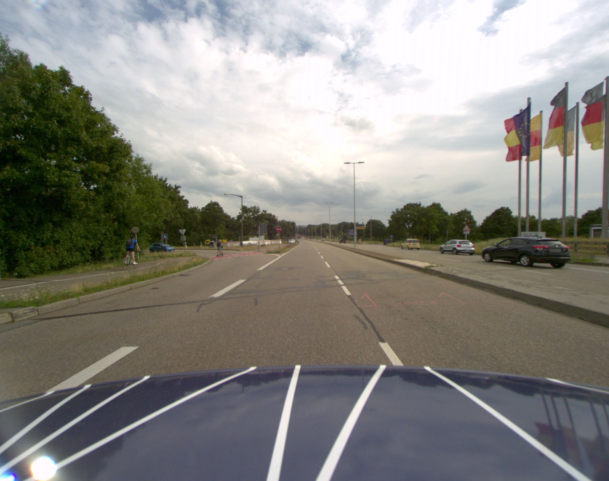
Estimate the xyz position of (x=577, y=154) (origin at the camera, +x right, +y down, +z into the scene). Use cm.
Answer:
(3733, -1169, 3542)

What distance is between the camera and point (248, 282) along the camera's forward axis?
9832 mm

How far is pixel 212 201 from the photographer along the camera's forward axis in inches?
2628

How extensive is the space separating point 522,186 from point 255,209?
58370mm

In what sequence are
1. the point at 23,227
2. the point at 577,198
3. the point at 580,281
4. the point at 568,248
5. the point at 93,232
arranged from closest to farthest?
the point at 580,281 < the point at 23,227 < the point at 568,248 < the point at 93,232 < the point at 577,198

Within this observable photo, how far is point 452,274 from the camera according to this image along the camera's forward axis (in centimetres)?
828

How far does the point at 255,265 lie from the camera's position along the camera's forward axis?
1599 cm

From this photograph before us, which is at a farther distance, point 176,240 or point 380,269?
point 176,240

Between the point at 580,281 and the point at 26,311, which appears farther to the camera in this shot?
the point at 580,281

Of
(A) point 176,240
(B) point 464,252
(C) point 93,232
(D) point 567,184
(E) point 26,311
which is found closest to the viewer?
(E) point 26,311

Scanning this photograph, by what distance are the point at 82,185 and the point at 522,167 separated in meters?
49.4

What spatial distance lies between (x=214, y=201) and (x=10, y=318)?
64232mm

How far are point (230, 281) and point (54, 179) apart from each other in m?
7.07

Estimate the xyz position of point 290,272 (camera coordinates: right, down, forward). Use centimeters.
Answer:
(-75, 159, 1227)

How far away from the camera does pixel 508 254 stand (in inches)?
570

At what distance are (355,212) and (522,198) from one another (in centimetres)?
2672

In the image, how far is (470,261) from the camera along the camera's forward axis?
596 inches

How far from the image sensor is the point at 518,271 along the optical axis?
10.5 m

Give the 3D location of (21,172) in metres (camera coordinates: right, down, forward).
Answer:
(-9.78, -2.32, 8.38)

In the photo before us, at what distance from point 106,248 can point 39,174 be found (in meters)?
8.13

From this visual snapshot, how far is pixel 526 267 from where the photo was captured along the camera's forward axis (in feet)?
40.3

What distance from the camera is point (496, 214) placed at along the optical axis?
8077 centimetres

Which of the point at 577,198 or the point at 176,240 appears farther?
the point at 176,240
